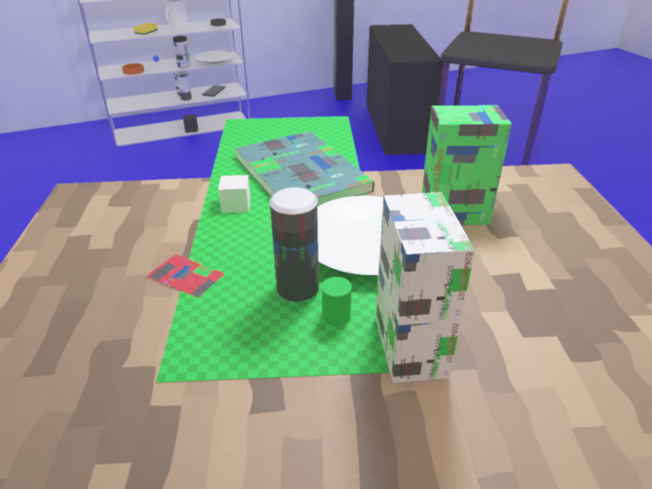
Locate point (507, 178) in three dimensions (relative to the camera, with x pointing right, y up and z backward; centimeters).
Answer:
(30.7, 11.1, -88.6)

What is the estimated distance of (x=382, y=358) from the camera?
563 millimetres

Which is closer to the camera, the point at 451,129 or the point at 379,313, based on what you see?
the point at 379,313

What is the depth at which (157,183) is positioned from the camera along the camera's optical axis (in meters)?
0.879

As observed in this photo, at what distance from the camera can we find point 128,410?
0.512 m

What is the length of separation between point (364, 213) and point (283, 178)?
0.509 feet

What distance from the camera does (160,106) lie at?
2.456 meters

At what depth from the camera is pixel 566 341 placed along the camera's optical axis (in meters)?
0.583

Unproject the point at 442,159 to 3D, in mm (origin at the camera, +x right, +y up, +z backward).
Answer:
(157, 115, -709)

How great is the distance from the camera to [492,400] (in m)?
0.519

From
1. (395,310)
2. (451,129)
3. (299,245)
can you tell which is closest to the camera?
(395,310)

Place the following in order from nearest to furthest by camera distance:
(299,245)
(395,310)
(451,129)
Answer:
(395,310), (299,245), (451,129)

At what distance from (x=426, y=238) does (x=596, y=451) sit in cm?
24.9

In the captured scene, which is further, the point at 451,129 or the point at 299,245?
the point at 451,129

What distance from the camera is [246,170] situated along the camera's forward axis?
35.95 inches

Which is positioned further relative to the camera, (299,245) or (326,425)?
(299,245)

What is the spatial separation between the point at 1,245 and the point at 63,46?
117.1 centimetres

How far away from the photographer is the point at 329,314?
23.45 inches

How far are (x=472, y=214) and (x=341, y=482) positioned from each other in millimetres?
444

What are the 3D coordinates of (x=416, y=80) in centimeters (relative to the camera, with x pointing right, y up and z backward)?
(37.6, 68.6, -218.9)

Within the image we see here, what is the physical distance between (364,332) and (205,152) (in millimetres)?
1989

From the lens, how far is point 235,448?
1.568 ft

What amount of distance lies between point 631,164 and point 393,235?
2.248 metres
